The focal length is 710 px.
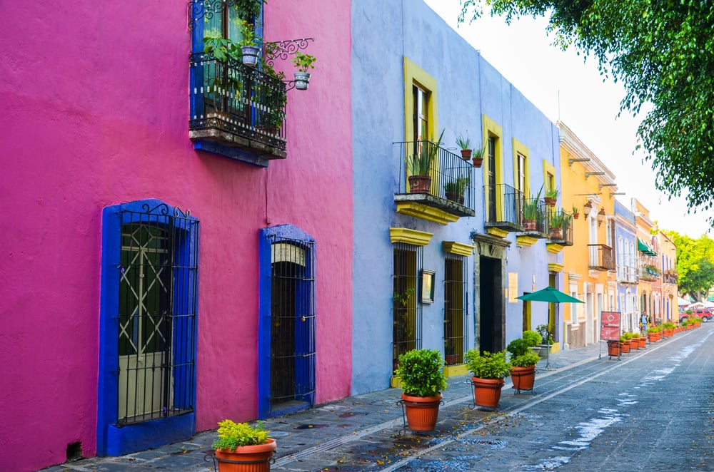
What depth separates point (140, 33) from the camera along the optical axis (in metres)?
7.86

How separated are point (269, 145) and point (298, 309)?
2.70 m

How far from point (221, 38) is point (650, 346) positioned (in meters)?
27.9

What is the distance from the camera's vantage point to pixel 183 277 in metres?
8.20

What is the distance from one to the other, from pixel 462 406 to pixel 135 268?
236 inches

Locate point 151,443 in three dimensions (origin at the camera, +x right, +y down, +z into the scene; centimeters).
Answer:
(-218, 221, 755)

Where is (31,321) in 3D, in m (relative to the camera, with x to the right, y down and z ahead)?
(-2.97, 0.78, 6.50)

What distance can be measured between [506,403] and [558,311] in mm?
14552

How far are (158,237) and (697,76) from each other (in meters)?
7.26

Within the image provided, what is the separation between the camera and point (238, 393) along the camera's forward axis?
9258mm

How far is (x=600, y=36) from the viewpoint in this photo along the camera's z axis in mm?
11578

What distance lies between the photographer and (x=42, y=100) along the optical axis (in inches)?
264

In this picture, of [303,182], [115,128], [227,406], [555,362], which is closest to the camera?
[115,128]

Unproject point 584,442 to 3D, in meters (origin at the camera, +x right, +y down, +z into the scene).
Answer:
(2.73, 2.49, 8.56)

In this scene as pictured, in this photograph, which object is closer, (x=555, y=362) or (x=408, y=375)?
(x=408, y=375)

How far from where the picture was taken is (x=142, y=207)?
770cm

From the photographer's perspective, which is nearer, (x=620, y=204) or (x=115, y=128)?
(x=115, y=128)

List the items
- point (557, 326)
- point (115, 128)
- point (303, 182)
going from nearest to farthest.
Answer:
1. point (115, 128)
2. point (303, 182)
3. point (557, 326)

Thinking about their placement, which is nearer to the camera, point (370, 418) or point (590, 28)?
point (370, 418)

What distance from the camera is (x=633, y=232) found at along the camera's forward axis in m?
44.4

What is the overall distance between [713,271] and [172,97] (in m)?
79.5

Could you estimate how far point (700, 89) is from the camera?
30.2 feet

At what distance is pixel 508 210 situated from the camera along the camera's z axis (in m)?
19.5
